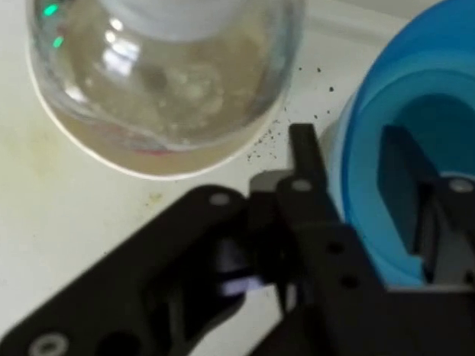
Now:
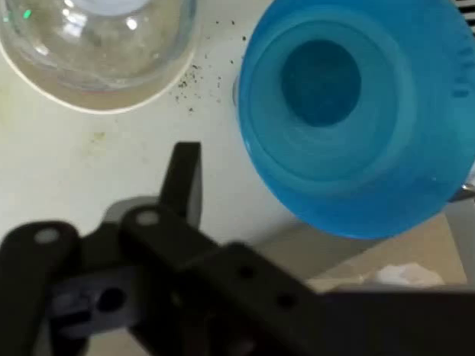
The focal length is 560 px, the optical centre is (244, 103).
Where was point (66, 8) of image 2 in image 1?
[112, 32]
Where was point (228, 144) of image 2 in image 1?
hidden
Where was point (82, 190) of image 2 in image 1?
hidden
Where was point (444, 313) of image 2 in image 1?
on the gripper
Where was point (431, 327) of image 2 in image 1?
on the gripper
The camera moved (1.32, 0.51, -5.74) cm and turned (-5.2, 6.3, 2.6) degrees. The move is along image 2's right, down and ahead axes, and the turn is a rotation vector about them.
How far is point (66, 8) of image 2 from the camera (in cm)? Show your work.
Same point in image 1: (112, 32)
Lens distortion: small
With the camera's turn undone = (112, 32) rotated by (5.2, -6.3, -2.6) degrees = (38, -16)
Shift in x = 38 - 66 = -28 px
Pixels from centre = 38 - 244 = -206 px
Depth = (focal length × move right - pixels from centre × move ahead) / shift = (560 × 1.32 - (-206) × (-5.74)) / (-28) = (739.2 - 1182.44) / (-28) = -443.24 / (-28) = 15.8 cm
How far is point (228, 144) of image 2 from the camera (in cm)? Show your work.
Same point in image 1: hidden, so can't triangulate
Depth ≈ 36.0 cm
